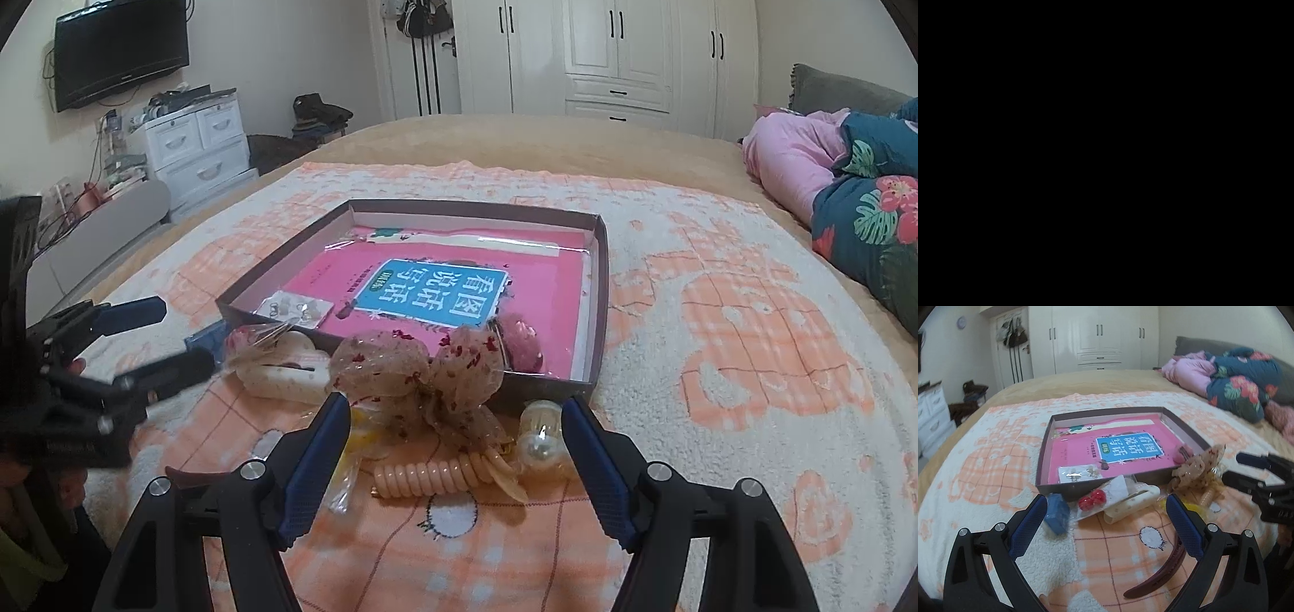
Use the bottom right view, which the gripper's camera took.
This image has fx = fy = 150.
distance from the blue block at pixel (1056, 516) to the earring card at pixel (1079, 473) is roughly 9.1 cm
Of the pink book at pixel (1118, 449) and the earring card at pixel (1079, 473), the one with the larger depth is the pink book.
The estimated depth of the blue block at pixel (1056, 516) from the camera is 14.5 cm.
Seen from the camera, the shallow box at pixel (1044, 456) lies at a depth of 23.7 cm.
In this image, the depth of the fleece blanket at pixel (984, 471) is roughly 23.7 cm.
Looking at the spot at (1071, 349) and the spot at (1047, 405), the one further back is the spot at (1071, 349).
